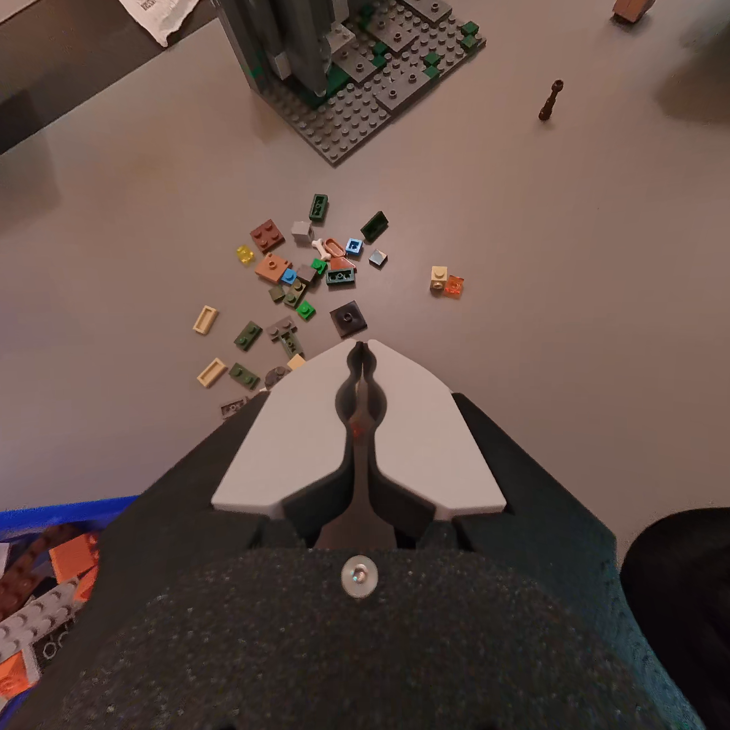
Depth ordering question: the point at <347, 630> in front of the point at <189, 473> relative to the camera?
yes
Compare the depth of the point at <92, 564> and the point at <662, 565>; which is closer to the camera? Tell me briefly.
The point at <662, 565> is the nearer one.
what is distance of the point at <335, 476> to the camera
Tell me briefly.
69 mm from the camera.
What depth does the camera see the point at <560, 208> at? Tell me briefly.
About 170 mm from the camera.
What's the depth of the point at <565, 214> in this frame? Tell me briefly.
It's about 169 mm away.
